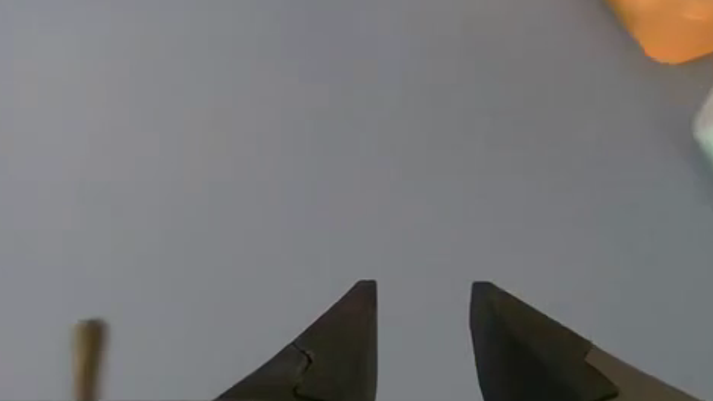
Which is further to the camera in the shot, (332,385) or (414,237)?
(414,237)

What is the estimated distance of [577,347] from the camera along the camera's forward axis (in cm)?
7.1

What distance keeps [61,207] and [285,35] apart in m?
0.185

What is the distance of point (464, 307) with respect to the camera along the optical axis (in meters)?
0.263

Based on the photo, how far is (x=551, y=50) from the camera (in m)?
0.331

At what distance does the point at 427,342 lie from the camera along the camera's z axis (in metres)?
0.257

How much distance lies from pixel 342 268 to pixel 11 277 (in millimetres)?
195

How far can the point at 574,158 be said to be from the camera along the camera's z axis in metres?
0.294

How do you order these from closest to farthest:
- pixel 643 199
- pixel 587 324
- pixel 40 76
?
pixel 587 324 < pixel 643 199 < pixel 40 76

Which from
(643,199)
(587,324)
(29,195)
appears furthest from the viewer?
(29,195)

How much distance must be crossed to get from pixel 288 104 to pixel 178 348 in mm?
165

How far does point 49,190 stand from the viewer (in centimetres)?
31.8

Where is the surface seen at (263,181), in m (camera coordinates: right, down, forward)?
(-0.057, -0.012, 0.307)

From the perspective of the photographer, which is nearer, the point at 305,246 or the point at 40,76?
the point at 305,246

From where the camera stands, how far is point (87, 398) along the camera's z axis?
0.857 ft

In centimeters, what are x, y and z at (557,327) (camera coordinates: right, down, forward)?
(3.3, 2.1, 7.9)

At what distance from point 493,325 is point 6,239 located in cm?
32.3

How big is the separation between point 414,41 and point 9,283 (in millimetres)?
295

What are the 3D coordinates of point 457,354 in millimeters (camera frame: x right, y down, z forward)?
(53, 81, 253)

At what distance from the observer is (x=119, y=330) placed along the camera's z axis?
275mm

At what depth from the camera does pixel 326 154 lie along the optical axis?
1.021 ft

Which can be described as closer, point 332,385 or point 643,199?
point 332,385

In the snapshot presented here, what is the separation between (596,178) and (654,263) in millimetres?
58
